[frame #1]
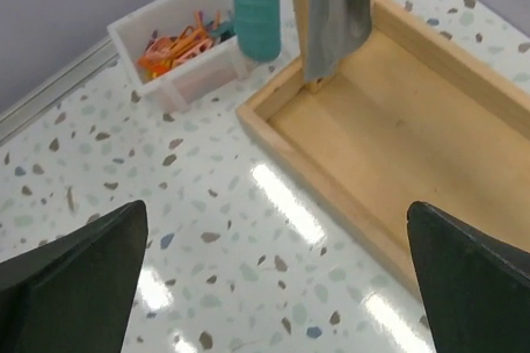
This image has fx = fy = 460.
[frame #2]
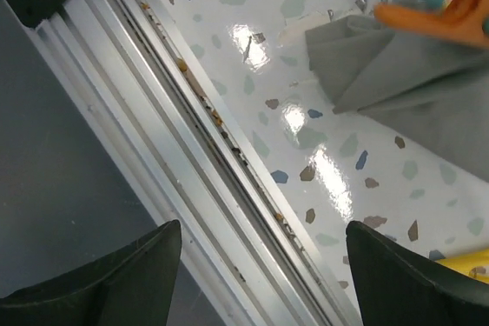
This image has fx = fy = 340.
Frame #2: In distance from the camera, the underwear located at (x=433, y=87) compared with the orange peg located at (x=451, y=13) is farther.
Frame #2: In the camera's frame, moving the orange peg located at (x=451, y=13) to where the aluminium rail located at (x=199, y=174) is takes 12.9 cm left, 5.2 cm down and 18.7 cm forward.
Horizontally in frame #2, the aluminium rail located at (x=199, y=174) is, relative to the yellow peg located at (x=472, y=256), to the left.
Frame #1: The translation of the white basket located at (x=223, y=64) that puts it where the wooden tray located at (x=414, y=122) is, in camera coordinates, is 23.2 cm right, 7.4 cm down and 2.3 cm back.
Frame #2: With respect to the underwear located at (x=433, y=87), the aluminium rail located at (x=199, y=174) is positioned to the left in the frame.
